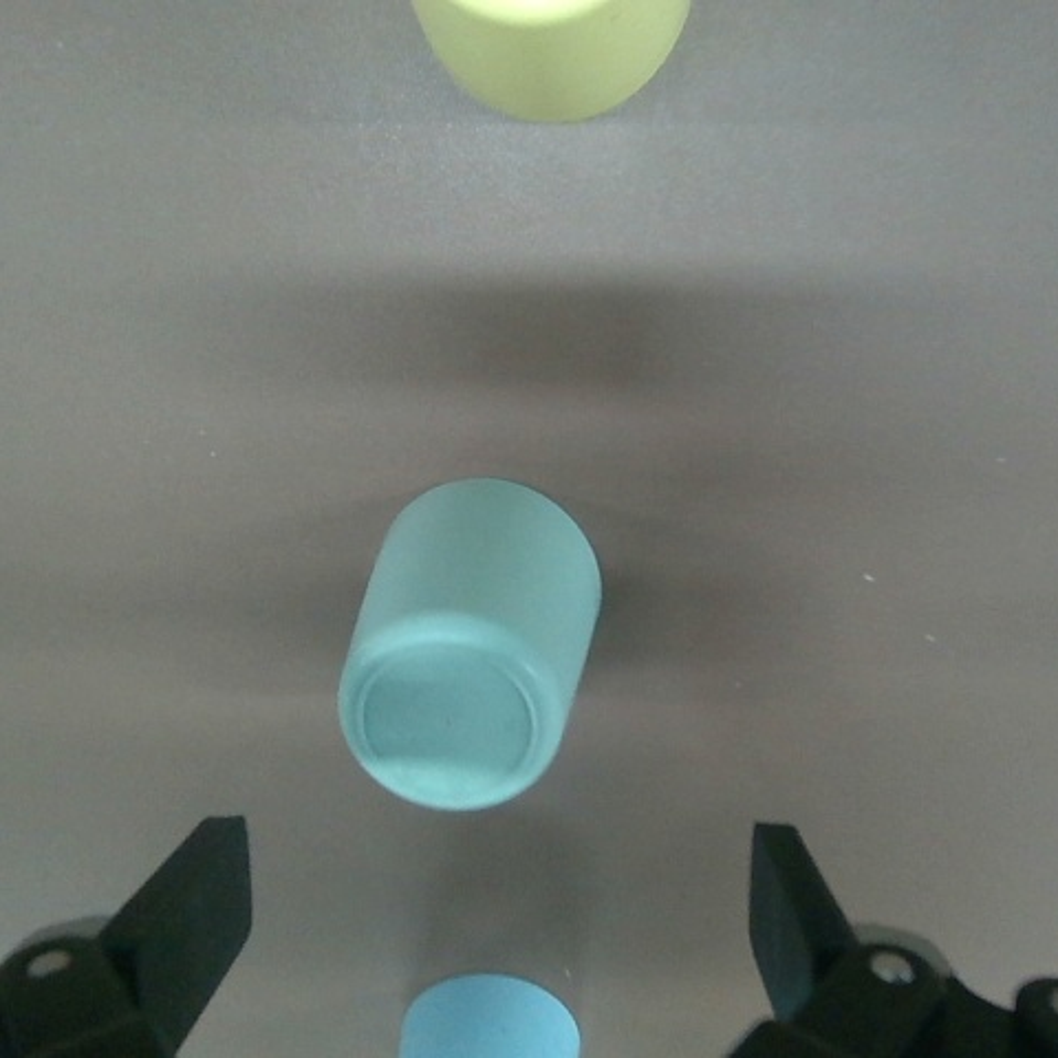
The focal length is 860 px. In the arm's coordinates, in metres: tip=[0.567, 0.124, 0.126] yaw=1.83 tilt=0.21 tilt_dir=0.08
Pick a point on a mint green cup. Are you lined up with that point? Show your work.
Mint green cup: at (466, 675)
Spot straight below the gripper: (526, 717)
Gap right in the picture: about -0.014 m
Gap up in the picture: about 0.011 m
Picture right, in the arm's axes = (cos(yaw), sin(yaw)) = (cos(1.83), sin(1.83)) = (-0.256, 0.967)
Picture up, in the arm's axes = (-sin(yaw), cos(yaw)) = (-0.967, -0.256)
Move = gap right * picture right + gap up * picture up = -0.014 * (-0.256, 0.967) + 0.011 * (-0.967, -0.256) = (-0.007, -0.016) m
Target = tip + move = (0.567, 0.124) + (-0.007, -0.016) = (0.560, 0.108) m
Distance to move = sqrt((-0.007)^2 + (-0.016)^2) = 0.017 m
Lined up (within 0.02 m)? 0.017 < 0.02, so yes
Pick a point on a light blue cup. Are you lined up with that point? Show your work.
Light blue cup: at (488, 1019)
Spot straight below the gripper: (526, 717)
Gap right in the picture: about -0.023 m
Gap up in the picture: about -0.178 m
Picture right, in the arm's axes = (cos(yaw), sin(yaw)) = (cos(1.83), sin(1.83)) = (-0.256, 0.967)
Picture up, in the arm's axes = (-sin(yaw), cos(yaw)) = (-0.967, -0.256)
Move = gap right * picture right + gap up * picture up = -0.023 * (-0.256, 0.967) + (-0.178) * (-0.967, -0.256) = (0.178, 0.023) m
Target = tip + move = (0.567, 0.124) + (0.178, 0.023) = (0.745, 0.147) m
Distance to move = sqrt(0.178^2 + 0.023^2) = 0.179 m
Lined up (within 0.02 m)? 0.179 >= 0.02, so no
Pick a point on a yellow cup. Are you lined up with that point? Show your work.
Yellow cup: at (549, 51)
Spot straight below the gripper: (526, 717)
Gap right in the picture: about 0.007 m
Gap up in the picture: about 0.147 m
Picture right, in the arm's axes = (cos(yaw), sin(yaw)) = (cos(1.83), sin(1.83)) = (-0.256, 0.967)
Picture up, in the arm's axes = (-sin(yaw), cos(yaw)) = (-0.967, -0.256)
Move = gap right * picture right + gap up * picture up = 0.007 * (-0.256, 0.967) + 0.147 * (-0.967, -0.256) = (-0.144, -0.031) m
Target = tip + move = (0.567, 0.124) + (-0.144, -0.031) = (0.423, 0.093) m
Distance to move = sqrt((-0.144)^2 + (-0.031)^2) = 0.147 m
Lined up (within 0.02 m)? 0.147 >= 0.02, so no
